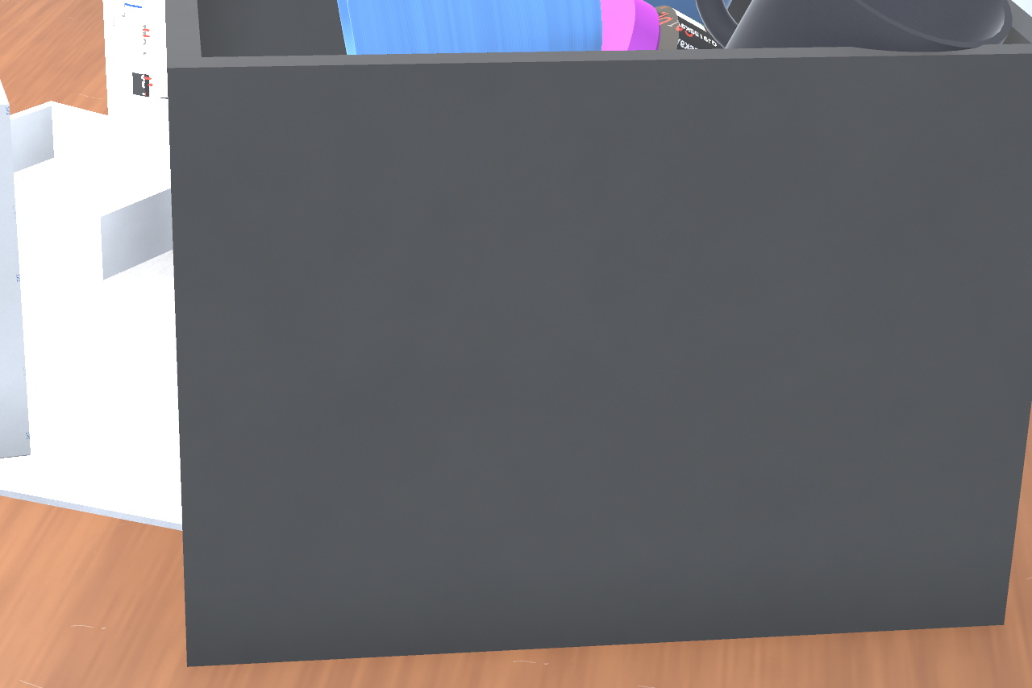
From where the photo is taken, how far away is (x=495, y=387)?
820mm

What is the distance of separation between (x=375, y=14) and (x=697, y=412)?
18.2 centimetres

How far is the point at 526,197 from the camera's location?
31.23 inches

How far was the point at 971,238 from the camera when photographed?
0.823m

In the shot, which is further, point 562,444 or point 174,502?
point 174,502

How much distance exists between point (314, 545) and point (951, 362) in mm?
232

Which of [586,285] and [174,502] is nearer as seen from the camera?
[586,285]

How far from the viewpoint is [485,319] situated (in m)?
0.809

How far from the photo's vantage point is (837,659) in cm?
86.9

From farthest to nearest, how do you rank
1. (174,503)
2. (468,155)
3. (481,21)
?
(174,503), (481,21), (468,155)

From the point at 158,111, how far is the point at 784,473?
571mm

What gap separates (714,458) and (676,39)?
16.7cm

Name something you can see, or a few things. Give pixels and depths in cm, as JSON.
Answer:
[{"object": "tray", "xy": [91, 179], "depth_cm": 129.4}]

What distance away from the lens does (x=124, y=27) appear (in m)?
1.300

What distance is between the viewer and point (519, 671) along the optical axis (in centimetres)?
85.5

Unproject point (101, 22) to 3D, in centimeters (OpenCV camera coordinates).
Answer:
(-27.5, -21.3, 158.8)

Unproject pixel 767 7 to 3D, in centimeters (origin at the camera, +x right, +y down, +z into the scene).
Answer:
(8.6, -11.6, 82.3)

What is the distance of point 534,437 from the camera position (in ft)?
2.722
